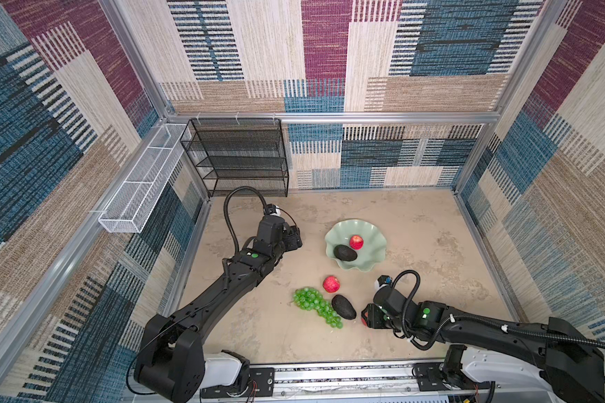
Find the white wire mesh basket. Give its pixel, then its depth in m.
(127, 211), 0.713 m
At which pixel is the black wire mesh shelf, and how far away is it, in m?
(232, 157), 1.121 m
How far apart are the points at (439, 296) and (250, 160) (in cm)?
91.4
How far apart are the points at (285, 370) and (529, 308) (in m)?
0.809
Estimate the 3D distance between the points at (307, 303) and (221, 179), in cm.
69.6
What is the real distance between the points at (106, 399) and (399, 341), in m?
0.817
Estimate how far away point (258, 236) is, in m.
0.642
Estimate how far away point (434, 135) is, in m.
1.064
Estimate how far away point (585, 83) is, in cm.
65.4
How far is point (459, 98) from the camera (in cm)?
94.2
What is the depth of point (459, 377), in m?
0.649
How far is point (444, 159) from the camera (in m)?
1.160
